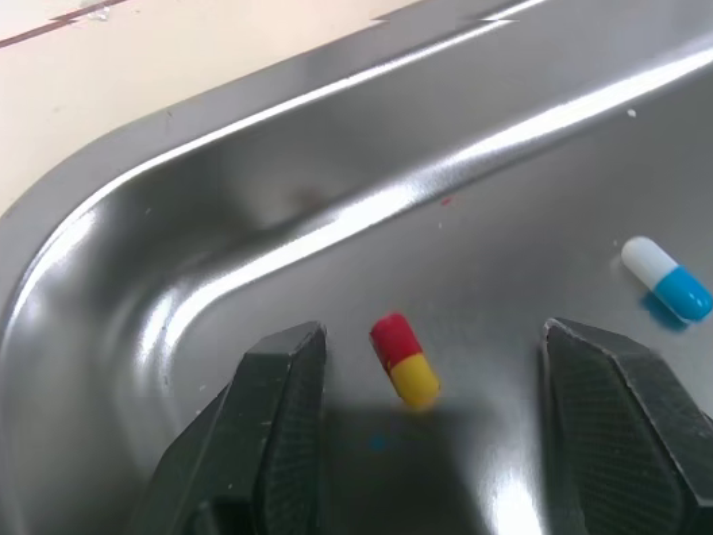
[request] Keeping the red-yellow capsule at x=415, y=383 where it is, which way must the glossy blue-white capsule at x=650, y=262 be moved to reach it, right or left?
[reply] Left
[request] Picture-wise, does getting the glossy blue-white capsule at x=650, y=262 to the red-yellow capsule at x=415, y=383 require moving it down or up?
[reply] Down
